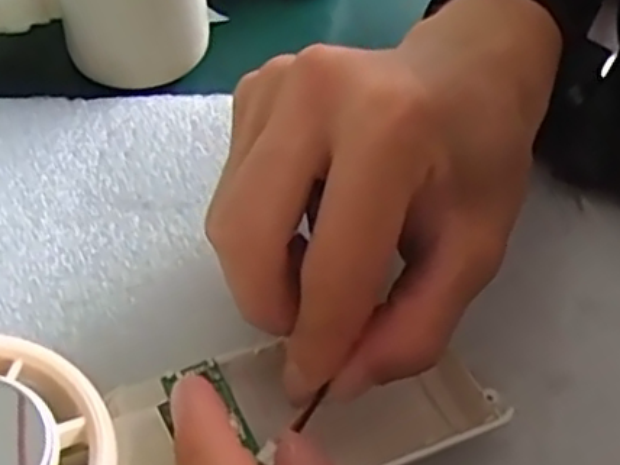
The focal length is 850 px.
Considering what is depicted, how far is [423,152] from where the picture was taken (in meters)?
0.20

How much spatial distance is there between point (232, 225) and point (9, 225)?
0.10 m

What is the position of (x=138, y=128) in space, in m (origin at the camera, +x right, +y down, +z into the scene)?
(-0.061, -0.037, 0.298)

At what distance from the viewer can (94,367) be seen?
0.780 feet

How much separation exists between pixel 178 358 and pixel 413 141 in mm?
95

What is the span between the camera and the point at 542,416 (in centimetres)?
25.3

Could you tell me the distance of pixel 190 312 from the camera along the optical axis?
0.25 meters

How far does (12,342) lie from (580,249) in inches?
7.58

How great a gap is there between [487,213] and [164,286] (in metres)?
0.10

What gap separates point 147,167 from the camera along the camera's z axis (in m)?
0.29

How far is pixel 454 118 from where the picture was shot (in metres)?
0.21

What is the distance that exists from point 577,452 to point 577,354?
0.108 ft

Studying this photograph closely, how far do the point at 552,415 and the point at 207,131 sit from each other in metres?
0.15

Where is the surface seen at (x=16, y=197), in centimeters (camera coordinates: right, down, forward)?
(-9.5, -1.1, 27.0)

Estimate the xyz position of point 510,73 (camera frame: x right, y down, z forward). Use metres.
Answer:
(0.059, -0.047, 0.249)

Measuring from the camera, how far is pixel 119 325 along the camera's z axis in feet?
0.81

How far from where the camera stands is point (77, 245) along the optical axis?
0.869ft

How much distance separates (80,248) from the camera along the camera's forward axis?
26.4cm
